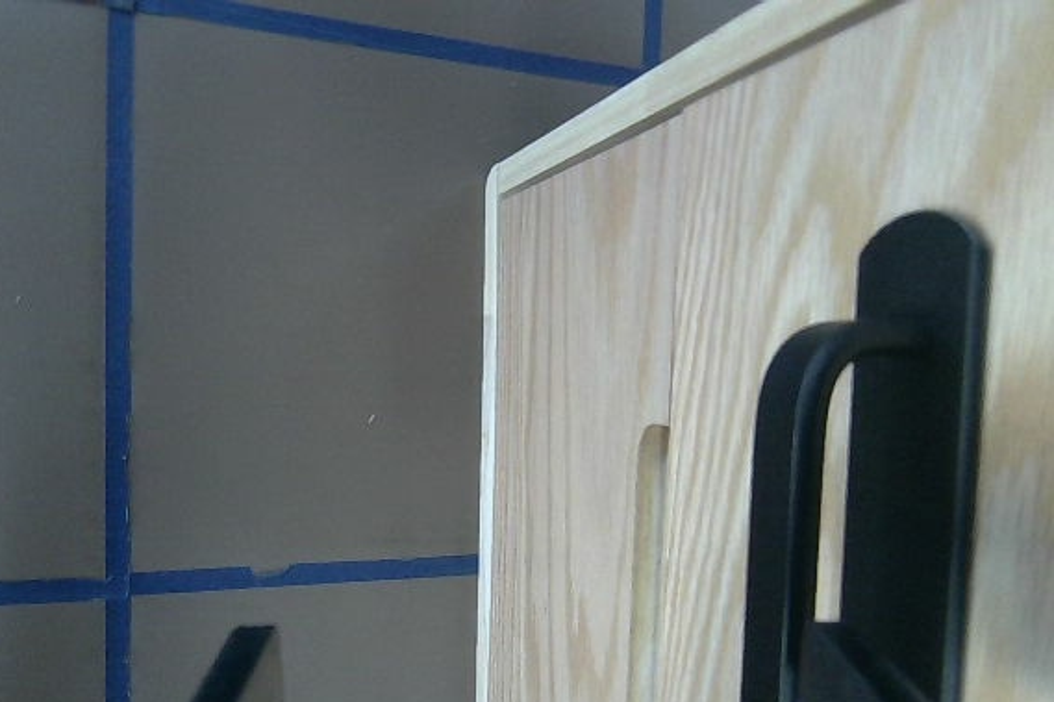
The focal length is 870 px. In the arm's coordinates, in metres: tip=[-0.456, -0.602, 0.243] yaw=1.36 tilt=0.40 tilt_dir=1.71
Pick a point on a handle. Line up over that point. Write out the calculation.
Handle: pixel (777, 610)
Where the gripper would land: (316, 494)
Error right in the picture ≈ 0.040 m
Error up in the picture ≈ 0.008 m (as if seen from straight overhead; perspective puts the point's pixel below the landing spot)
Picture right, in the arm's axes = (cos(yaw), sin(yaw)) = (cos(1.36), sin(1.36)) = (0.209, 0.978)
Picture up, in the arm's axes = (-sin(yaw), cos(yaw)) = (-0.978, 0.209)
Move = error right · picture right + error up · picture up = 0.040 · (0.209, 0.978) + 0.008 · (-0.978, 0.209) = (0.001, 0.041) m
Goal = tip + move = (-0.456, -0.602) + (0.001, 0.041) = (-0.455, -0.561) m
Length of the move = √(0.001² + 0.041²) = 0.041 m
Lined up before moving (within 0.02 m)? 0.041 ≥ 0.02, so no
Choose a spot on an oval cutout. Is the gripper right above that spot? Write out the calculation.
Oval cutout: pixel (649, 610)
Where the gripper would land: (316, 494)
Error right in the picture ≈ 0.076 m
Error up in the picture ≈ -0.023 m
Picture right, in the arm's axes = (cos(yaw), sin(yaw)) = (cos(1.36), sin(1.36)) = (0.209, 0.978)
Picture up, in the arm's axes = (-sin(yaw), cos(yaw)) = (-0.978, 0.209)
Move = error right · picture right + error up · picture up = 0.076 · (0.209, 0.978) + (-0.023) · (-0.978, 0.209) = (0.038, 0.070) m
Goal = tip + move = (-0.456, -0.602) + (0.038, 0.070) = (-0.418, -0.532) m
Length of the move = √(0.038² + 0.070²) = 0.080 m
Lined up (within 0.02 m)? 0.080 ≥ 0.02, so no
